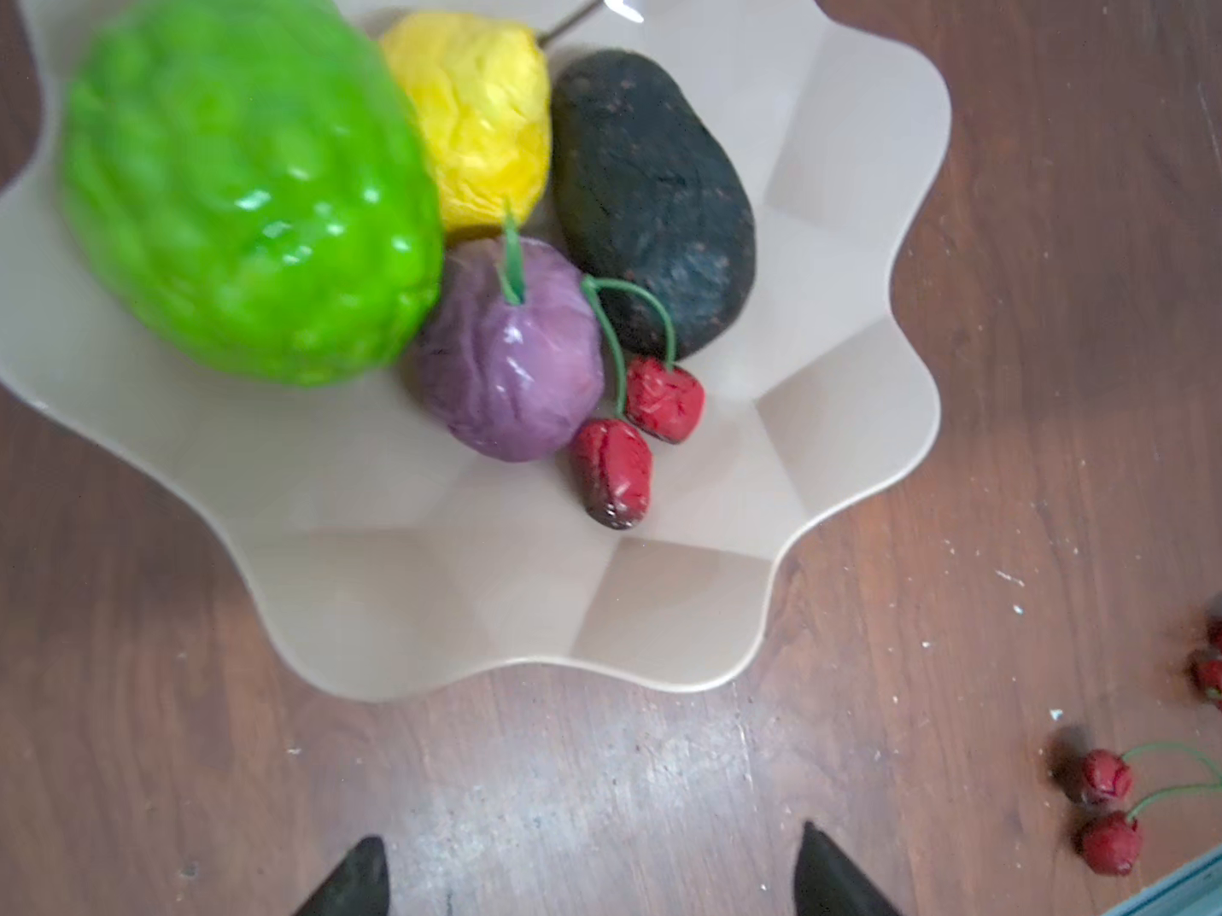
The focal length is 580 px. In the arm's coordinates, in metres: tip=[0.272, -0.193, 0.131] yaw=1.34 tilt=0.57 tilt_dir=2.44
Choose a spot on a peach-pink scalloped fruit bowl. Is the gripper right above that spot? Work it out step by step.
Peach-pink scalloped fruit bowl: pixel (430, 563)
Spot straight below the gripper: (502, 689)
Offset right in the image ~ -0.026 m
Offset up in the image ~ 0.043 m
Image right, in the arm's axes = (cos(yaw), sin(yaw)) = (cos(1.34), sin(1.34)) = (0.229, 0.973)
Image up, in the arm's axes = (-sin(yaw), cos(yaw)) = (-0.973, 0.229)
Move = offset right * image right + offset up * image up = -0.026 * (0.229, 0.973) + 0.043 * (-0.973, 0.229) = (-0.048, -0.015) m
Target = tip + move = (0.272, -0.193) + (-0.048, -0.015) = (0.224, -0.208) m
Distance to move = sqrt((-0.048)**2 + (-0.015)**2) = 0.050 m
Lined up (within 0.02 m)? 0.050 >= 0.02, so no
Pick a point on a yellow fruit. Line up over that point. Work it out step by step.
Yellow fruit: pixel (464, 61)
Spot straight below the gripper: (502, 689)
Offset right in the image ~ -0.018 m
Offset up in the image ~ 0.163 m
Image right, in the arm's axes = (cos(yaw), sin(yaw)) = (cos(1.34), sin(1.34)) = (0.229, 0.973)
Image up, in the arm's axes = (-sin(yaw), cos(yaw)) = (-0.973, 0.229)
Move = offset right * image right + offset up * image up = -0.018 * (0.229, 0.973) + 0.163 * (-0.973, 0.229) = (-0.163, 0.020) m
Target = tip + move = (0.272, -0.193) + (-0.163, 0.020) = (0.109, -0.173) m
Distance to move = sqrt((-0.163)**2 + 0.020**2) = 0.164 m
Lined up before the move (within 0.02 m)? 0.164 >= 0.02, so no
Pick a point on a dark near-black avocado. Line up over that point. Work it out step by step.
Dark near-black avocado: pixel (651, 201)
Spot straight below the gripper: (502, 689)
Offset right in the image ~ 0.034 m
Offset up in the image ~ 0.139 m
Image right, in the arm's axes = (cos(yaw), sin(yaw)) = (cos(1.34), sin(1.34)) = (0.229, 0.973)
Image up, in the arm's axes = (-sin(yaw), cos(yaw)) = (-0.973, 0.229)
Move = offset right * image right + offset up * image up = 0.034 * (0.229, 0.973) + 0.139 * (-0.973, 0.229) = (-0.127, 0.065) m
Target = tip + move = (0.272, -0.193) + (-0.127, 0.065) = (0.145, -0.128) m
Distance to move = sqrt((-0.127)**2 + 0.065**2) = 0.143 m
Lined up before the move (within 0.02 m)? 0.143 >= 0.02, so no
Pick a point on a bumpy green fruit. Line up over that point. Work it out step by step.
Bumpy green fruit: pixel (248, 179)
Spot straight below the gripper: (502, 689)
Offset right in the image ~ -0.058 m
Offset up in the image ~ 0.111 m
Image right, in the arm's axes = (cos(yaw), sin(yaw)) = (cos(1.34), sin(1.34)) = (0.229, 0.973)
Image up, in the arm's axes = (-sin(yaw), cos(yaw)) = (-0.973, 0.229)
Move = offset right * image right + offset up * image up = -0.058 * (0.229, 0.973) + 0.111 * (-0.973, 0.229) = (-0.121, -0.031) m
Target = tip + move = (0.272, -0.193) + (-0.121, -0.031) = (0.151, -0.224) m
Distance to move = sqrt((-0.121)**2 + (-0.031)**2) = 0.125 m
Lined up before the move (within 0.02 m)? 0.125 >= 0.02, so no
